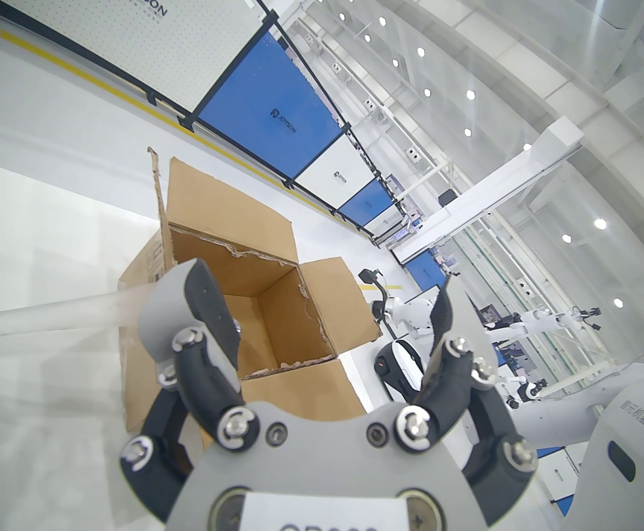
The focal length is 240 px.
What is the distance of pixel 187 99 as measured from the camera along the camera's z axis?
5.919 ft

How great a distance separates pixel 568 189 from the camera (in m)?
4.576

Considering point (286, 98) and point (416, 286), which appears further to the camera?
point (416, 286)

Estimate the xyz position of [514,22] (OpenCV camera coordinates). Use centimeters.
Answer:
(350.7, -450.3, 387.1)

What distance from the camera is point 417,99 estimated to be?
6.000 meters

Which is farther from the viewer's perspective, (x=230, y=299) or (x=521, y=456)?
(x=230, y=299)

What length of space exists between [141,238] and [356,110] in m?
6.454

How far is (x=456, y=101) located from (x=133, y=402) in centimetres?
702.1

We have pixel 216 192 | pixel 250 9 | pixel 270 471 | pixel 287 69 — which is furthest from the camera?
pixel 287 69

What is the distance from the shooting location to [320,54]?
5441 mm

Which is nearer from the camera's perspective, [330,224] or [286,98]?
[286,98]

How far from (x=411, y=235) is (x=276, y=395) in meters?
5.942

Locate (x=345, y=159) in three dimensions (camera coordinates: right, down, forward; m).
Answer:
(0.264, -1.374, 3.092)

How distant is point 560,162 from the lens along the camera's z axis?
4158mm

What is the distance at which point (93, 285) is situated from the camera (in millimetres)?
359

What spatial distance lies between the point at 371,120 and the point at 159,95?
522.3cm

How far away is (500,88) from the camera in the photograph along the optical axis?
4.689 meters

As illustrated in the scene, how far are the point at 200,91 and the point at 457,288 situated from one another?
2.402 meters

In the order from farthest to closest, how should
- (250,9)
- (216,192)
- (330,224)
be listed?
1. (330,224)
2. (250,9)
3. (216,192)

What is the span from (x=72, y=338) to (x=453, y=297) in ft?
1.490

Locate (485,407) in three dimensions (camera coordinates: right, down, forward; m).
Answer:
(0.052, 0.046, 0.075)

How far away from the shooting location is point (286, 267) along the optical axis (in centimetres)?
55.9

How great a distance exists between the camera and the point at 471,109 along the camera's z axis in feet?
16.881
